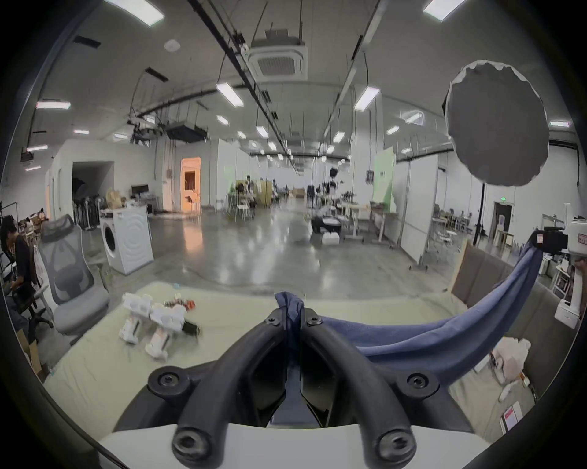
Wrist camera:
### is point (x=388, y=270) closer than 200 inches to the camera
yep

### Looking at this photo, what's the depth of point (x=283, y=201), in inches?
The camera is 289.8 inches from point (x=283, y=201).

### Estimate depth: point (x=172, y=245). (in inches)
110.7 inches, roughly.

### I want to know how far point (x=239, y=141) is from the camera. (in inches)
Point (x=239, y=141) sits about 268.8 inches away.

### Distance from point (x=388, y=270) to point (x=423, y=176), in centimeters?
It's about 166.8 centimeters.

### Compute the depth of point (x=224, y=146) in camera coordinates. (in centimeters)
630.3 centimeters or so.

